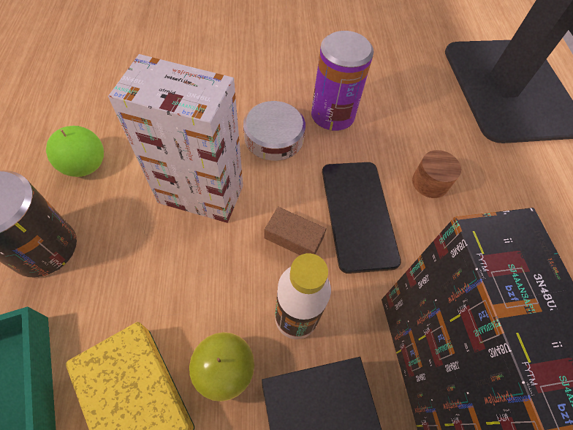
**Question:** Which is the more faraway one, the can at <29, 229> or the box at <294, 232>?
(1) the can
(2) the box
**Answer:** (2) the box

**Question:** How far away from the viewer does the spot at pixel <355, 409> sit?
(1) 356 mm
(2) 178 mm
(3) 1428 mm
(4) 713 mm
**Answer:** (1) 356 mm

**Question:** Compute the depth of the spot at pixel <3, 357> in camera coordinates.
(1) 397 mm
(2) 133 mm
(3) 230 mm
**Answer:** (1) 397 mm

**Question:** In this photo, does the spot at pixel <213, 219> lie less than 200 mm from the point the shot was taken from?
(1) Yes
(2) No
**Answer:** (2) No

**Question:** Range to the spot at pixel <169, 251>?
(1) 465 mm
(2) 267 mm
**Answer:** (1) 465 mm

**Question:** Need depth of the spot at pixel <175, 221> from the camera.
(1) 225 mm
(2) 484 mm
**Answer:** (2) 484 mm

